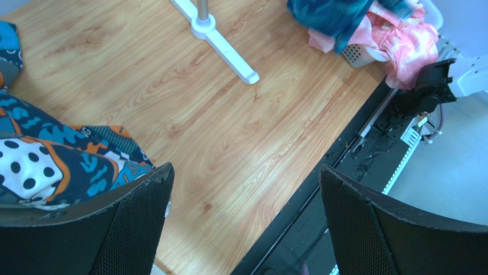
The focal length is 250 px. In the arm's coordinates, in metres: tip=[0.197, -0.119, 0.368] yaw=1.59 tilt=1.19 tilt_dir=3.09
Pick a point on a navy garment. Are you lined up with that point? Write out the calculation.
Navy garment: pixel (57, 160)
Where the gripper would land if it went straight down: (217, 204)
Offset right in the picture ≈ -0.176 m
Offset up in the picture ≈ 0.026 m
Picture right, in the arm's axes = (cos(yaw), sin(yaw)) = (cos(1.59), sin(1.59)) = (-0.019, 1.000)
Picture up, in the arm's axes = (-sin(yaw), cos(yaw)) = (-1.000, -0.019)
Move = offset right · picture right + offset up · picture up = -0.176 · (-0.019, 1.000) + 0.026 · (-1.000, -0.019) = (-0.023, -0.176) m
New position = tip + move = (0.197, -0.119) + (-0.023, -0.176) = (0.174, -0.295) m
Length of the move = √((-0.023)² + (-0.176)²) = 0.177 m
Lined up (within 0.02 m)? 0.177 ≥ 0.02, so no
